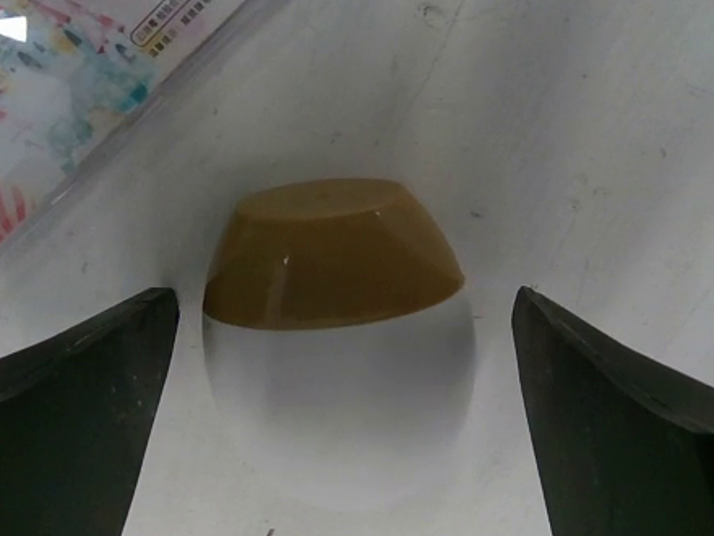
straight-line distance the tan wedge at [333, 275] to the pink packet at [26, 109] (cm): 6.2
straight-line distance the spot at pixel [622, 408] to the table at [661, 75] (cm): 7.9
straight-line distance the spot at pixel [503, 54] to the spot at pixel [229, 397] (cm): 9.8
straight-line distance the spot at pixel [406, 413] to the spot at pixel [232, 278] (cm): 5.5
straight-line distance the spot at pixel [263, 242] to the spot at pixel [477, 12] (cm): 6.1
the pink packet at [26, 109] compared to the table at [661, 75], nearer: pink packet
